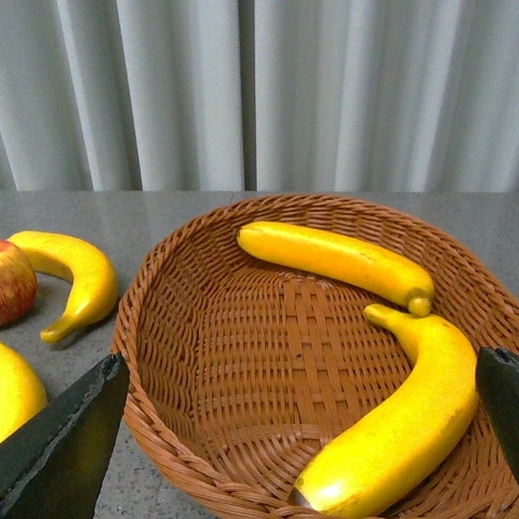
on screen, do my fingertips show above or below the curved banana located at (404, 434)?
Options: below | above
above
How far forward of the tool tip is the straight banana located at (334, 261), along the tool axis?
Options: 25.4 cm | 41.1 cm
25.4 cm
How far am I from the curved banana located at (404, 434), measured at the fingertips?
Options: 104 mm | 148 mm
148 mm
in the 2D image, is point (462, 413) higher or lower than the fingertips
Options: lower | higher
lower
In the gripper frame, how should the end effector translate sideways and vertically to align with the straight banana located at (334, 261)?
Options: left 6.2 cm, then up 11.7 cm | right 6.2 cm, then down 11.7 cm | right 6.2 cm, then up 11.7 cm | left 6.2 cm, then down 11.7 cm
right 6.2 cm, then down 11.7 cm
